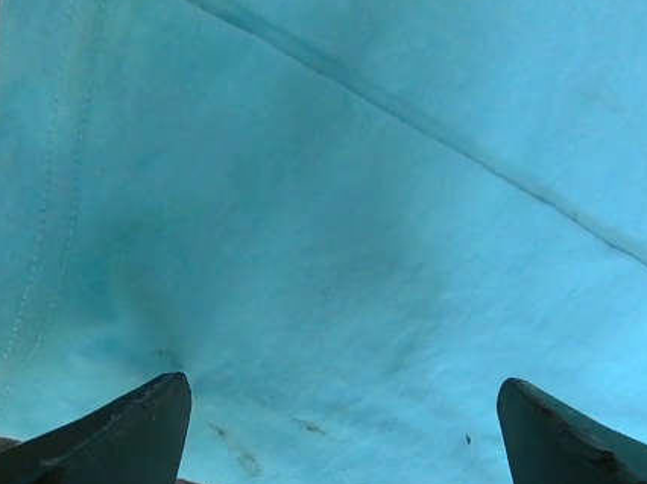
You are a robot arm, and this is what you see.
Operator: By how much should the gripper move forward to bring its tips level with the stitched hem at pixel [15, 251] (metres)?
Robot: ~0.019m
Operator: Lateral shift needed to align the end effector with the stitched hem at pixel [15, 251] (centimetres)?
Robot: left: 7.7cm
